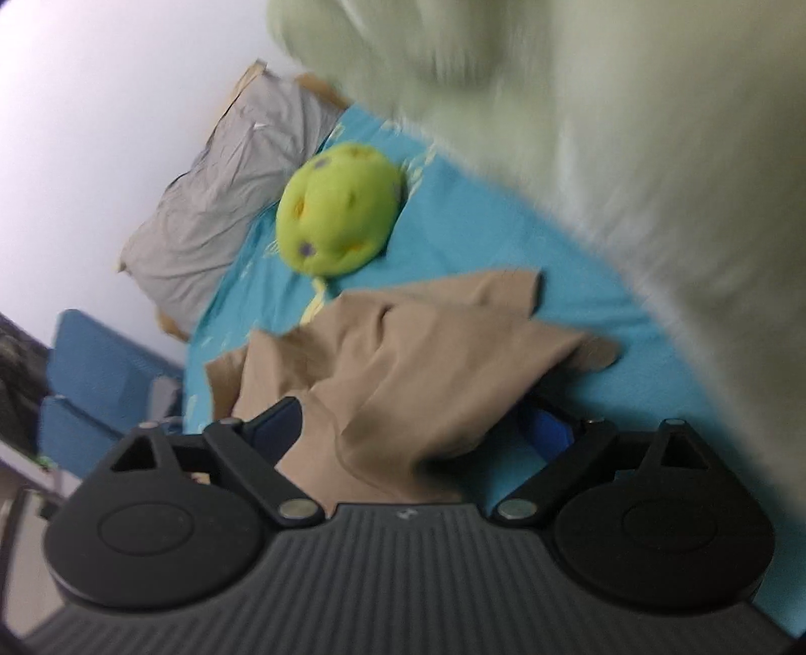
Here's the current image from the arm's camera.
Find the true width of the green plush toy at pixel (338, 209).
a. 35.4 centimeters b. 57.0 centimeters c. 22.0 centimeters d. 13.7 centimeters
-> d
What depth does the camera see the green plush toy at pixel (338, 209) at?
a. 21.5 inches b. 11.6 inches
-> b
